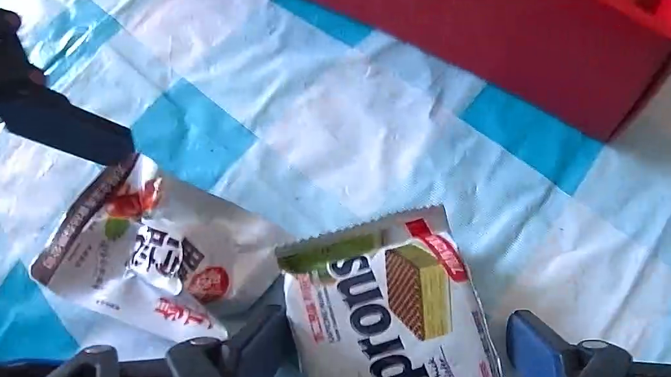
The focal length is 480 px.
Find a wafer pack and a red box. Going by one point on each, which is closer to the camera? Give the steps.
Wafer pack: at (400, 365), depth: about 12.8 cm
Red box: at (544, 35), depth: about 15.1 cm
Depths: 12.8 < 15.1
Closer: wafer pack
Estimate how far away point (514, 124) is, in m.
0.185
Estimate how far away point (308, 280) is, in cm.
13.6
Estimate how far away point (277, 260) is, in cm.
14.2
